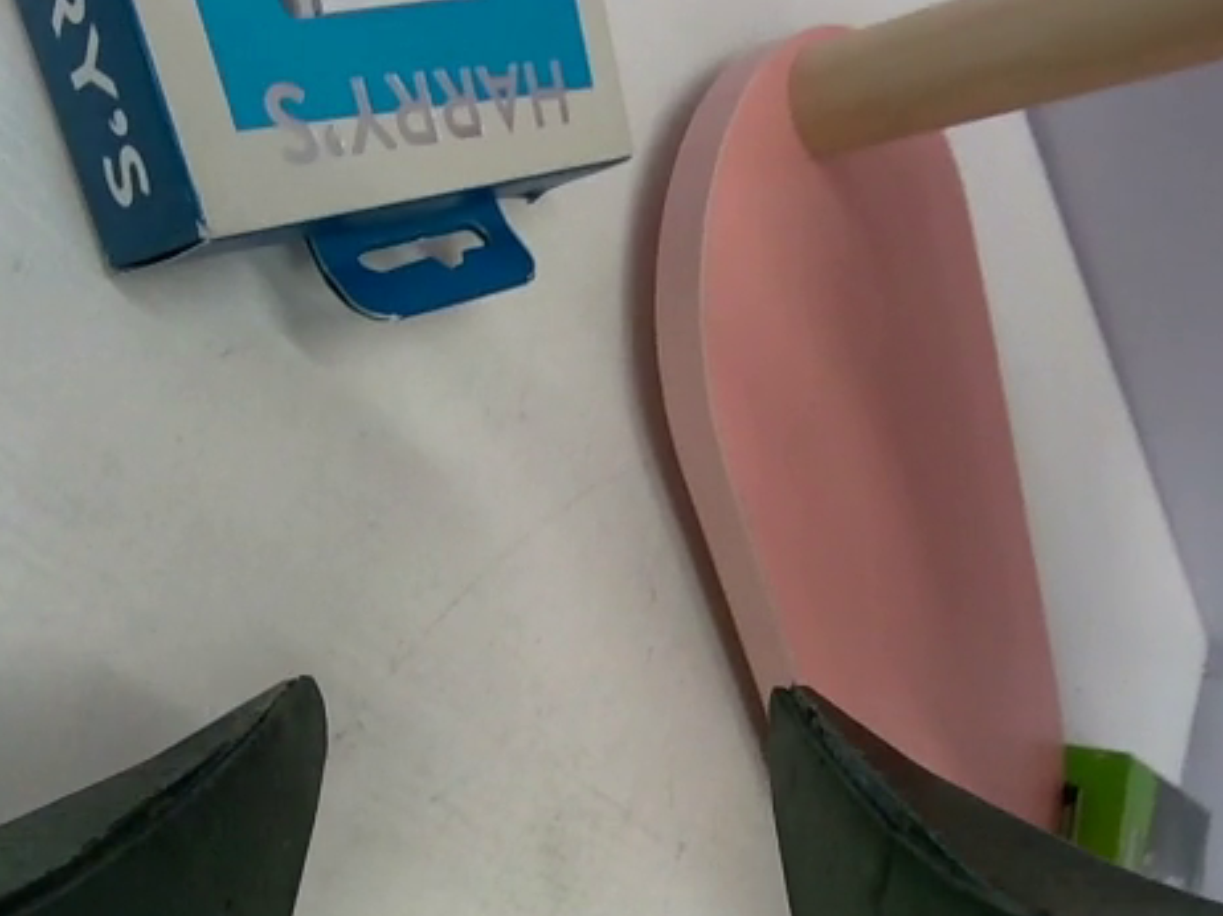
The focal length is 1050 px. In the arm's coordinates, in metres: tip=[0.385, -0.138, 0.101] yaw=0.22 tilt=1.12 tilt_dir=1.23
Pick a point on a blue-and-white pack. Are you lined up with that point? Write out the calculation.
Blue-and-white pack: at (340, 91)
Spot straight below the gripper: (246, 657)
Error right in the picture: about -0.005 m, ignoring height (the point only appears right of the landing spot because of the viewpoint)
Error up in the picture: about 0.100 m
Picture right, in the arm's axes = (cos(yaw), sin(yaw)) = (cos(0.22), sin(0.22)) = (0.976, 0.218)
Picture up, in the arm's axes = (-sin(yaw), cos(yaw)) = (-0.218, 0.976)
Move = error right * picture right + error up * picture up = -0.005 * (0.976, 0.218) + 0.100 * (-0.218, 0.976) = (-0.027, 0.097) m
Goal = tip + move = (0.385, -0.138) + (-0.027, 0.097) = (0.358, -0.041) m
Length of the move = sqrt((-0.027)^2 + 0.097^2) = 0.101 m
Lined up (within 0.02 m)? 0.101 >= 0.02, so no
